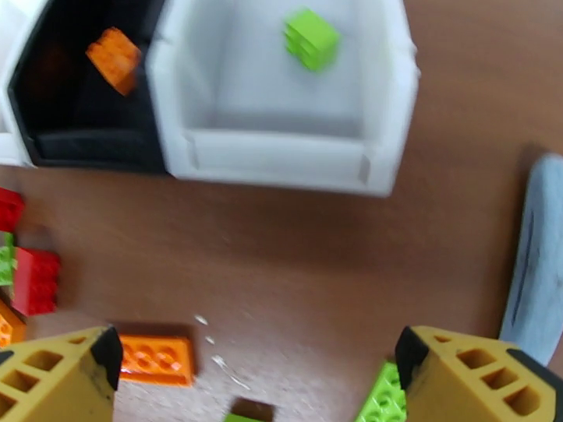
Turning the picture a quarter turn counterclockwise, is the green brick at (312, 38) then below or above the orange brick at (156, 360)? above
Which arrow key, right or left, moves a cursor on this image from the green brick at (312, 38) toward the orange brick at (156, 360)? left
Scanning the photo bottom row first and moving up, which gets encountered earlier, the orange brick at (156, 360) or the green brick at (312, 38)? the orange brick
